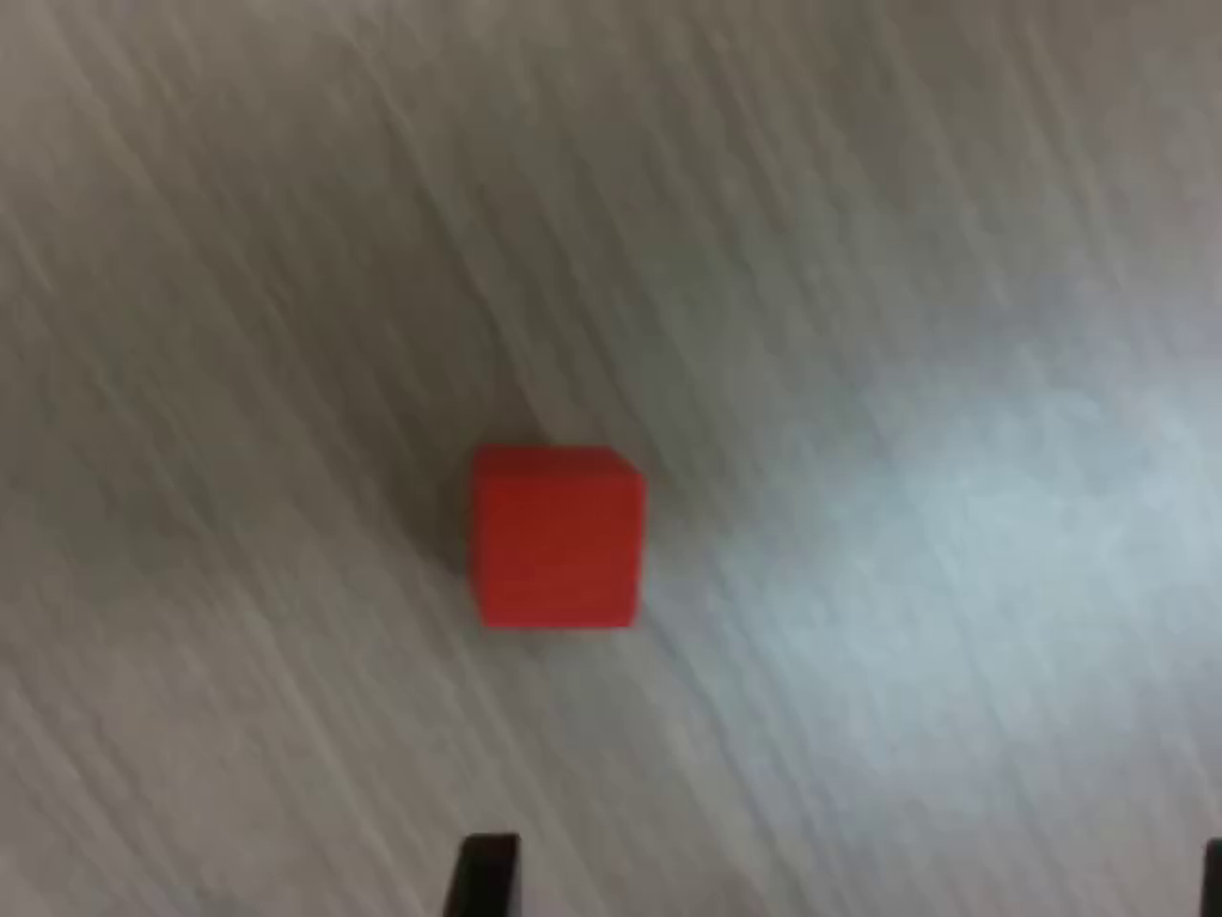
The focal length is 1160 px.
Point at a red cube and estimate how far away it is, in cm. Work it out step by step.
Location: (558, 539)
Opposite edges: (472, 536), (642, 539)
Apparent span = √((642 − 472)² + (539 − 536)²) = 170 px
Physical span ≈ 2.7 cm
Depth = focal length × physical span ÷ apparent span = 1160 × 2.7 ÷ 170 = 18.4 cm
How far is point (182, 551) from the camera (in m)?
0.197
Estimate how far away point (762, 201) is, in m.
0.205
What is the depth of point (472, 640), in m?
0.210
